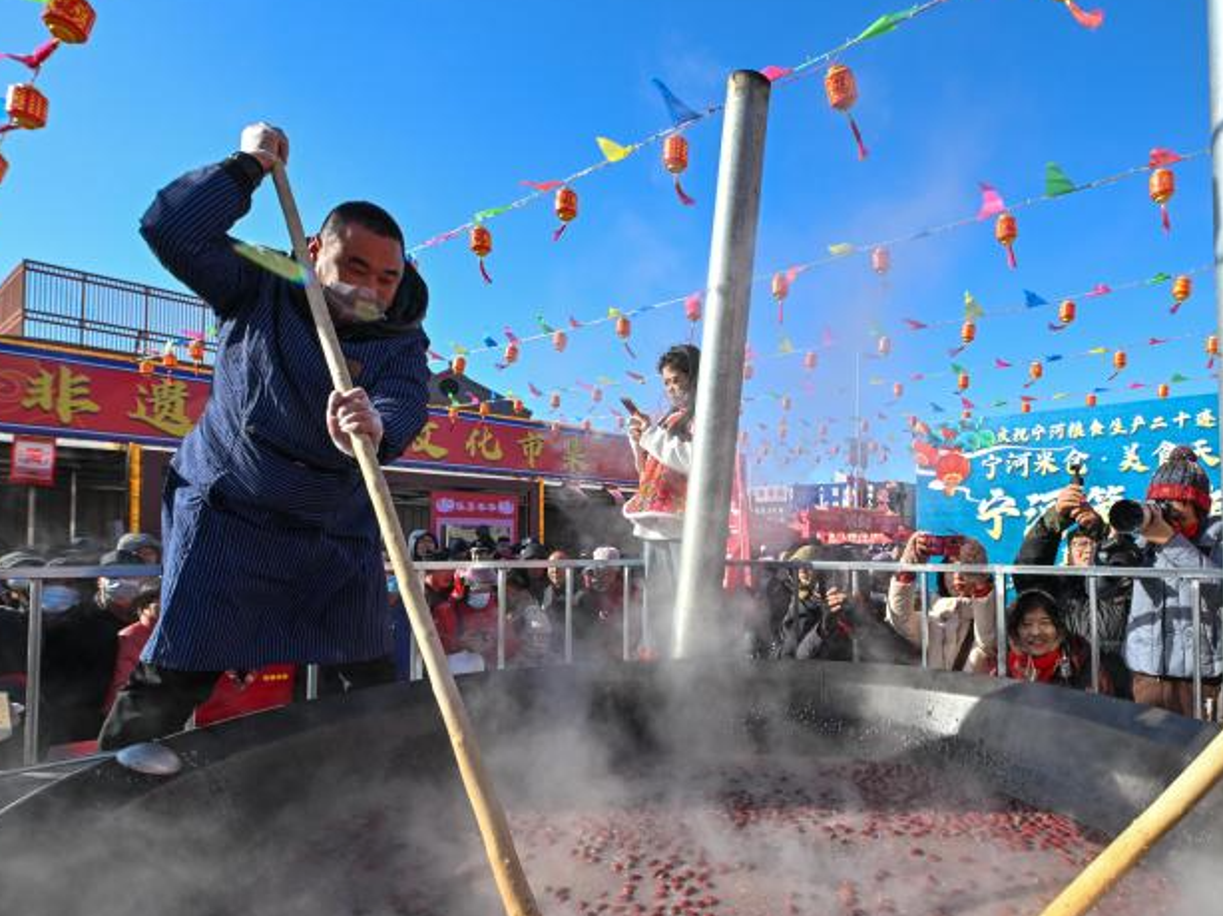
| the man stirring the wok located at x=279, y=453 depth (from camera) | 2.39m |
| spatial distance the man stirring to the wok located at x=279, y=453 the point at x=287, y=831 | 0.88m |
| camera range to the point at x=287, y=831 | 2.04m |
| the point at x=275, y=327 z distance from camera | 2.37m |
